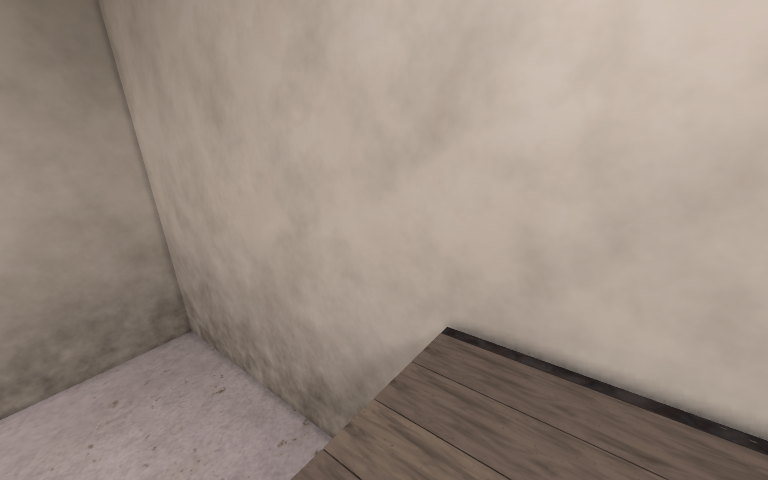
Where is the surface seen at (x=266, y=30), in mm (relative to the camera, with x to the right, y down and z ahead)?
(-416, -741, 1174)

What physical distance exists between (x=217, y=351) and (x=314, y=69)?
2253 mm

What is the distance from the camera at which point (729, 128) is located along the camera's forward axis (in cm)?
54.8

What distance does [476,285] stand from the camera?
936 millimetres

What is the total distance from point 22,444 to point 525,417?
265.4 cm

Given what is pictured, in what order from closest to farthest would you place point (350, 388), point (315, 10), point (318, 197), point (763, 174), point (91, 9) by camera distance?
point (763, 174) < point (315, 10) < point (318, 197) < point (350, 388) < point (91, 9)

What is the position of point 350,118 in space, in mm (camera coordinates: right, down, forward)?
(-106, -384, 1049)

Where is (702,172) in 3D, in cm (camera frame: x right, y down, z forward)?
(55.9, -11.9, 58.3)

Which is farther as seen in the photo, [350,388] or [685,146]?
[350,388]

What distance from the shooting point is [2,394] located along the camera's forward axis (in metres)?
1.985

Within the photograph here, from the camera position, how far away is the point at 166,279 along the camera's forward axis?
258.1cm

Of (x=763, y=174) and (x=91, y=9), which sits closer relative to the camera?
(x=763, y=174)

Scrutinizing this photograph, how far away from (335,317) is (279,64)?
0.997m

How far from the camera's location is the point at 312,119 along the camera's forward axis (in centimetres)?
115.7

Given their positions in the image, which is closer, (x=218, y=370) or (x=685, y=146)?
(x=685, y=146)

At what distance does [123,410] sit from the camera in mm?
2013

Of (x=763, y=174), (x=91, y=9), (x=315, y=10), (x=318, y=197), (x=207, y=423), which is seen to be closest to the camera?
(x=763, y=174)

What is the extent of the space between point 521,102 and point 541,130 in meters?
0.076

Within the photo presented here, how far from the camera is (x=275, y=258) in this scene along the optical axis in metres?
1.588

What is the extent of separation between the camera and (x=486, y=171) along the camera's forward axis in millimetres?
824

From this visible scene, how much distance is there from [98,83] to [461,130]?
2466 mm

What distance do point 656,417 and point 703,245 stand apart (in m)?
0.358

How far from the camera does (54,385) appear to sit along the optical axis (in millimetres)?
2163
